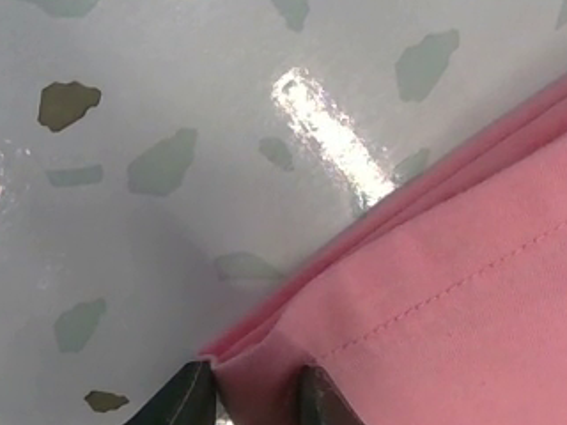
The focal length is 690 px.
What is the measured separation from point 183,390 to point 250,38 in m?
0.068

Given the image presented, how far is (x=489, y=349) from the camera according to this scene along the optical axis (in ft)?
0.519

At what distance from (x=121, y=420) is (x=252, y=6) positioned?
3.58 inches

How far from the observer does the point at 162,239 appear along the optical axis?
0.142 m

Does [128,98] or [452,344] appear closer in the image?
[128,98]

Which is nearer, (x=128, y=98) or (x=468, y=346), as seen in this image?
(x=128, y=98)

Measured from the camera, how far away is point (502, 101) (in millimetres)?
148

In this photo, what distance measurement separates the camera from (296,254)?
0.483 feet

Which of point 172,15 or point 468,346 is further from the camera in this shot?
point 468,346

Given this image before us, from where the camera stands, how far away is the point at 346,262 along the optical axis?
14.2 cm

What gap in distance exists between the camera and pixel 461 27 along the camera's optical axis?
0.143 m

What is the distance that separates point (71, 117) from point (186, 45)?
2.6cm

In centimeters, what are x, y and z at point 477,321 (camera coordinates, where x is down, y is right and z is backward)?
(2.5, 4.4, -15.6)

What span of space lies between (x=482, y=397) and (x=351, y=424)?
68mm

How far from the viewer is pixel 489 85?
0.147 m

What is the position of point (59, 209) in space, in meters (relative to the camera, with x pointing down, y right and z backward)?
(0.000, -0.044, -0.138)

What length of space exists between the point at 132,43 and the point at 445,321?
0.089m

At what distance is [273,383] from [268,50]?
0.069 metres

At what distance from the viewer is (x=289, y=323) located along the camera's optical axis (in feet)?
0.469

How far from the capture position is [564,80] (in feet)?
0.483

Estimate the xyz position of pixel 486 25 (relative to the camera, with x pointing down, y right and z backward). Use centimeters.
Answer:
(-3.8, 4.2, -14.4)
